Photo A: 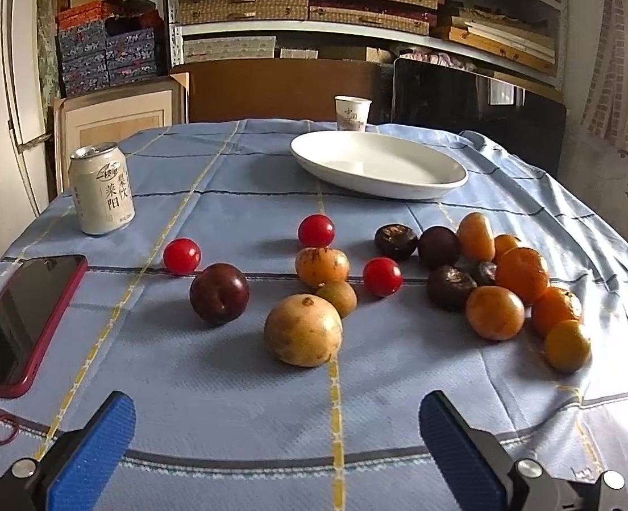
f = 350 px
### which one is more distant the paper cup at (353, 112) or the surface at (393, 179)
The paper cup at (353, 112)

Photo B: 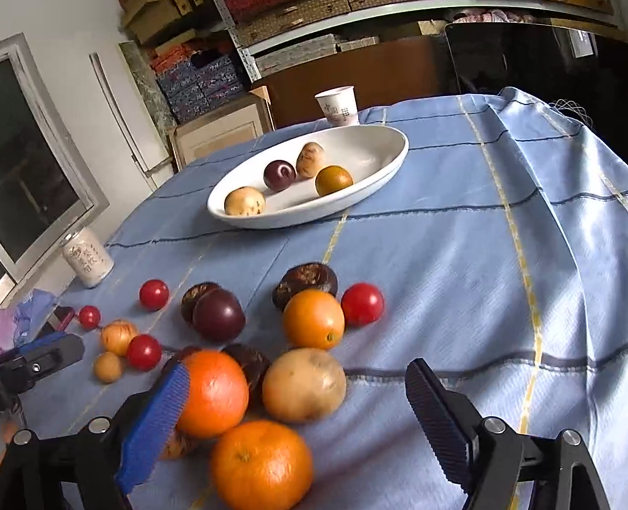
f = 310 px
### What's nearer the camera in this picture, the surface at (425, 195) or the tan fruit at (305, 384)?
The tan fruit at (305, 384)

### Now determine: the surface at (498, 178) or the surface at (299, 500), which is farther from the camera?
The surface at (498, 178)

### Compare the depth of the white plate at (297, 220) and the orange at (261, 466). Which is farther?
The white plate

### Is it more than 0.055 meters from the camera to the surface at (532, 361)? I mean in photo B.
Yes

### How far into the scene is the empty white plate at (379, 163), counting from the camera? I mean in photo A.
0.543 meters

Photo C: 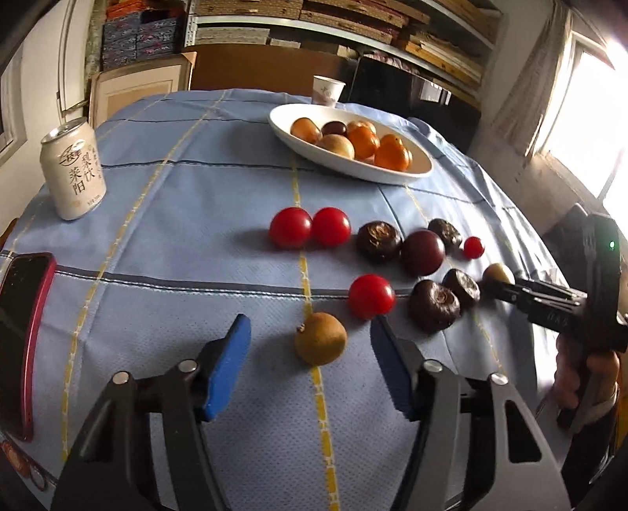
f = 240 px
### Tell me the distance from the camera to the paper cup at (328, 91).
0.430 meters

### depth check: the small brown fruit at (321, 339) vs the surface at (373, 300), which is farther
The surface at (373, 300)

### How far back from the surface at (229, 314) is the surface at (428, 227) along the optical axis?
0.101 meters

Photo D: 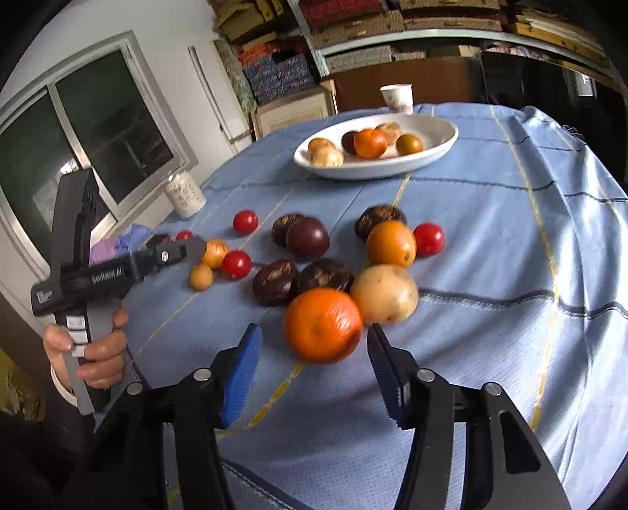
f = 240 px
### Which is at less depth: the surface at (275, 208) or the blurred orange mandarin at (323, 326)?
The blurred orange mandarin at (323, 326)

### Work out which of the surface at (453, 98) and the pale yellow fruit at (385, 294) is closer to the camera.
The pale yellow fruit at (385, 294)

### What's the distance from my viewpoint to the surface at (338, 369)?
0.136 meters

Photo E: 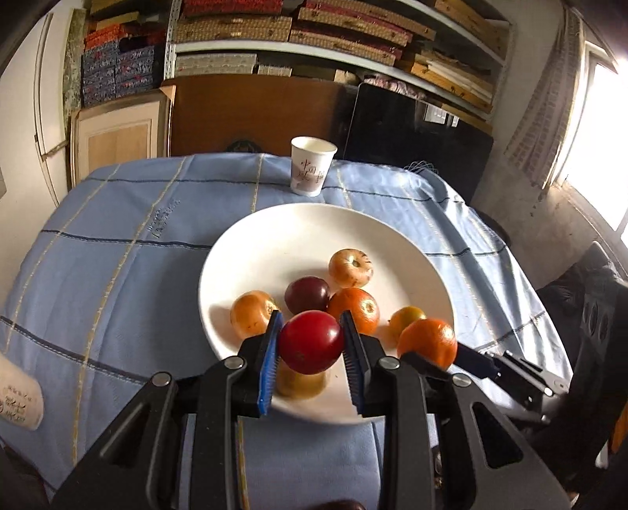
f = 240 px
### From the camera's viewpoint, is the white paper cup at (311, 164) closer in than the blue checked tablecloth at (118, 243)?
No

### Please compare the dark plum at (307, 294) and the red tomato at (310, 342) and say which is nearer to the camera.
The red tomato

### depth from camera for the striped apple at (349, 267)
0.234 meters

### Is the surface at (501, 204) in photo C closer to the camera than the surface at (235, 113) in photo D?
Yes

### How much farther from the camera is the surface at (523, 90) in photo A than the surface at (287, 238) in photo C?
1.138 meters

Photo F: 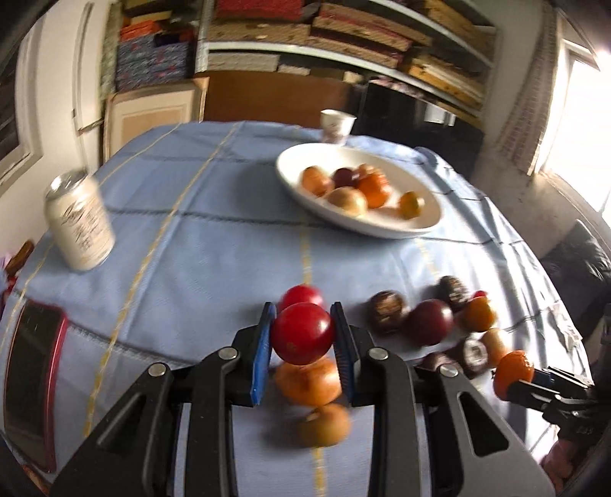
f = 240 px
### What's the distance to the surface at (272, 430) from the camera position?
0.115 meters

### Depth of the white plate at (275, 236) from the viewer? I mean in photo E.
0.276 meters

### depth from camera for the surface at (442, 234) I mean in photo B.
0.232 meters

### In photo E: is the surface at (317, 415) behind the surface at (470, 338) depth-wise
No

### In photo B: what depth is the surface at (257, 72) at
1.298 meters

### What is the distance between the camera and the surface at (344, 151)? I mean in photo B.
0.425 meters

